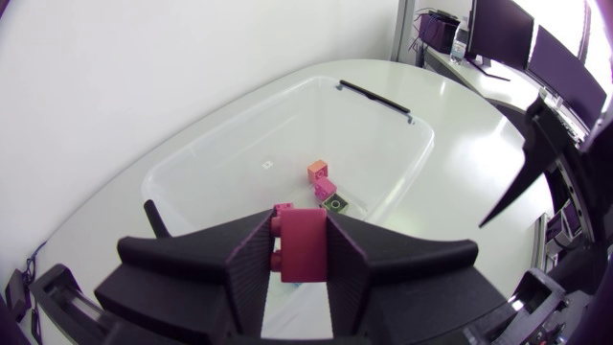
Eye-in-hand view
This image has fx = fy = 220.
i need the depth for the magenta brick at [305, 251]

0.083 meters

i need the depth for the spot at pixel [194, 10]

0.380 meters

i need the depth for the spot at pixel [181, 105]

0.496 meters

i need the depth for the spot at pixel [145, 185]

0.174 meters

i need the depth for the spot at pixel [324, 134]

0.353 meters

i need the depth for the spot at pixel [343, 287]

0.059 meters

